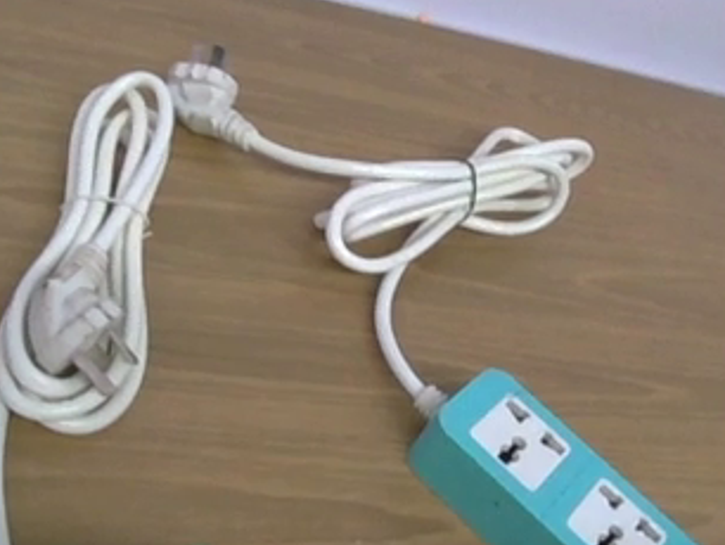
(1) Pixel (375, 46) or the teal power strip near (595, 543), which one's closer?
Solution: The teal power strip near (595, 543)
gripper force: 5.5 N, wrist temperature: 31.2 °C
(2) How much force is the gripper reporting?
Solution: 5.5 N
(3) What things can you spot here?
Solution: power strip, white cables, plugs, wooden surface
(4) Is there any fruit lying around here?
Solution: No, there isn't.
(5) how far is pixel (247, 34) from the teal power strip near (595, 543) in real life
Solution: 35.1 cm
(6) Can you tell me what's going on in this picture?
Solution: A teal power strip with a bundled white cord lies on a brown wood-grain surface, next to another coiled white cable with a plug.
